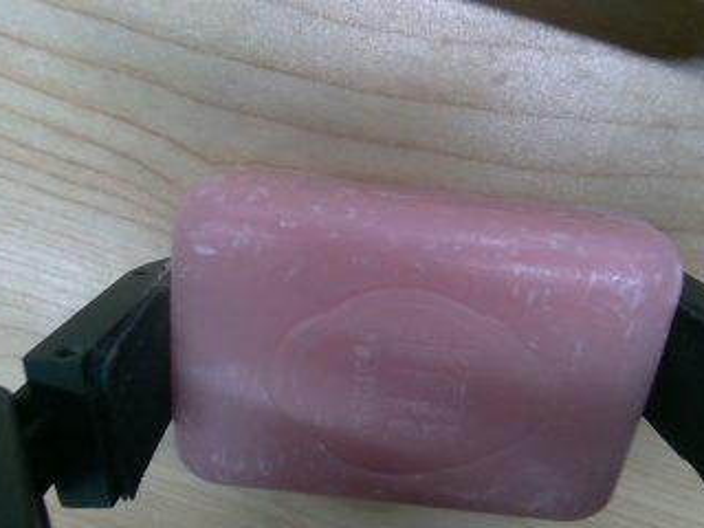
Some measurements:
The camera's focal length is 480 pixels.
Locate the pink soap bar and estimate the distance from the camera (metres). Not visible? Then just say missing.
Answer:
<416, 353>, 0.067 m
